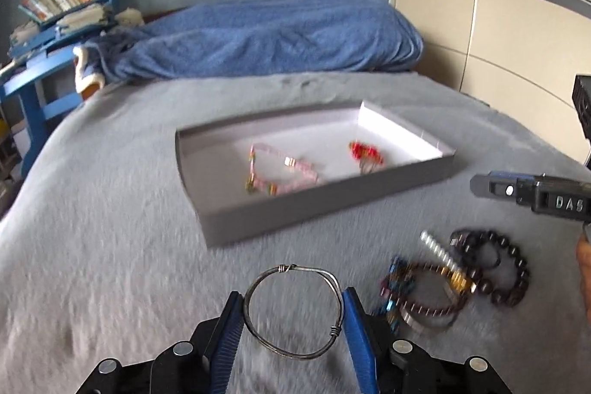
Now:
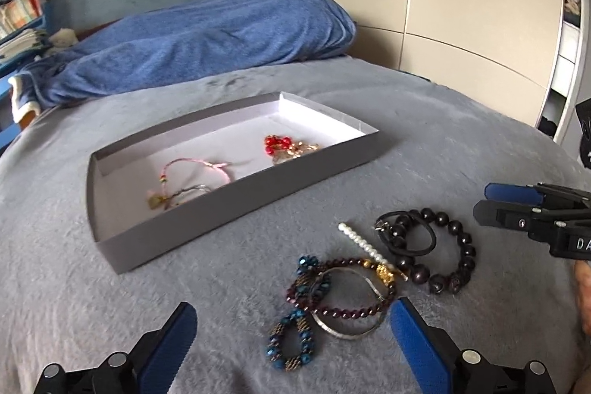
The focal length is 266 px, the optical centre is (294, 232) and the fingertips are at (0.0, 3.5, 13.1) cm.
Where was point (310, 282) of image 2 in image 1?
[400, 279]
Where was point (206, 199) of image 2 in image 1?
[305, 191]
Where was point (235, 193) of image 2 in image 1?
[330, 190]
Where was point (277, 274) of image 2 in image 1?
[369, 269]
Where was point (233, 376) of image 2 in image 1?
[328, 356]
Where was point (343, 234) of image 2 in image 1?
[425, 241]
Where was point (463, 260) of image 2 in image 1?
[518, 280]
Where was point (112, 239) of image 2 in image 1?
[213, 214]
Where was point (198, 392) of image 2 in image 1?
[291, 370]
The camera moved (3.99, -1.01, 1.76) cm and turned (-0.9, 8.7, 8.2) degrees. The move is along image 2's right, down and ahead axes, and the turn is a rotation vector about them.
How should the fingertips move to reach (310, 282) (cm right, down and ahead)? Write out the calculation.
Match in image 1: (400, 279)
Lens distortion: too large to triangulate
Estimated depth ≈ 16.1 cm
Right of the camera = (x - centre x) × depth / focal length = (310 - 294) × 16.1 / 266 = 1.0 cm
Down from the camera = (y - centre y) × depth / focal length = (282 - 232) × 16.1 / 266 = 3.0 cm
Offset = (right, down, depth) - fingertips = (1.0, 3.0, 16.1) - (0.0, 3.5, 13.1) = (1.0, -0.5, 3.0) cm
If I closed now, would that point be between the fingertips? no
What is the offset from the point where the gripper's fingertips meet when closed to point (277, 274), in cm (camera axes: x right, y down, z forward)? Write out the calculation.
Match in image 1: (369, 269)
Lens distortion: small
With the camera's turn undone = (369, 269) rotated by (0.9, -8.7, -8.2) degrees = (331, 256)
Parallax in x = 331 - 277 = 54 px
Pixels from centre = 331 - 294 = 37 px
Depth = (focal length × move right - pixels from centre × move ahead) / parallax = (266 × 3.99 - 37 × 1.76) / 54 = (1061.34 - 65.12) / 54 = 996.22 / 54 = 18.4 cm
Right of the camera = (x - centre x) × depth / focal length = (277 - 294) × 18.4 / 266 = -1.2 cm
Down from the camera = (y - centre y) × depth / focal length = (274 - 232) × 18.4 / 266 = 2.9 cm
Offset = (right, down, depth) - fingertips = (-1.2, 2.9, 18.4) - (0.0, 3.5, 13.1) = (-1.2, -0.6, 5.3) cm
If I closed now, would that point be between the fingertips? no
